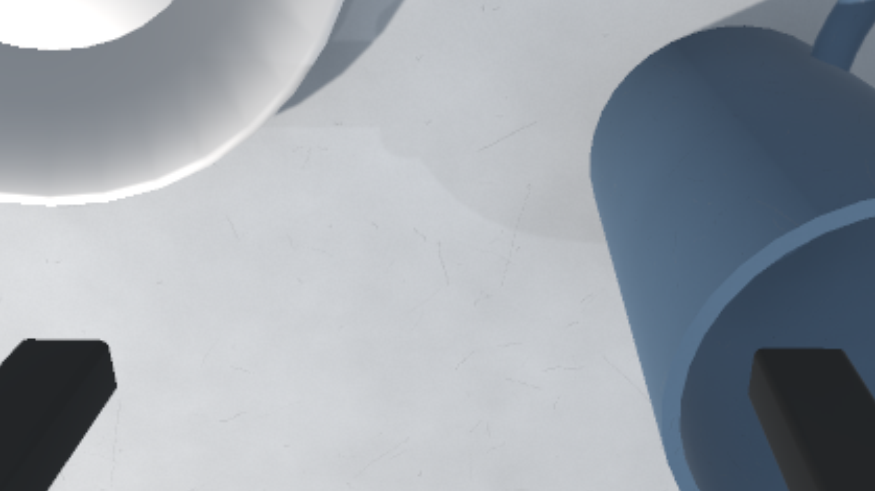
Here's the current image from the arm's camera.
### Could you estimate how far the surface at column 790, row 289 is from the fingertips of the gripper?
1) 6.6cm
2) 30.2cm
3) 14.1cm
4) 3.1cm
3)

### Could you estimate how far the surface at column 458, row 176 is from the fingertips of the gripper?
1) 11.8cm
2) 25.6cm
1)

